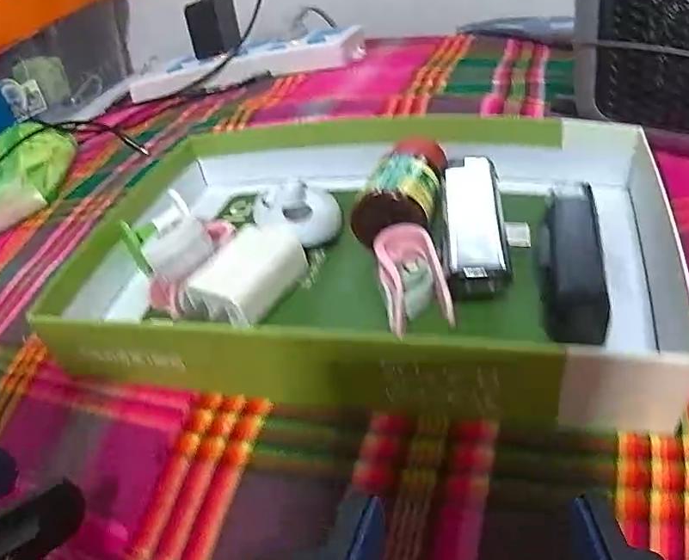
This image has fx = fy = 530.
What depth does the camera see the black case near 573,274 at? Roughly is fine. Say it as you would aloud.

fifteen centimetres

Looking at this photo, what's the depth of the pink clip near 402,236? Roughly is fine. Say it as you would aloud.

twenty centimetres

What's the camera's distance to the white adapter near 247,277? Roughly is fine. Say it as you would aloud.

twenty centimetres

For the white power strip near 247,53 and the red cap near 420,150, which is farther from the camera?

the white power strip

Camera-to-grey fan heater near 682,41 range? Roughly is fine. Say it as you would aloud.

twenty-one centimetres

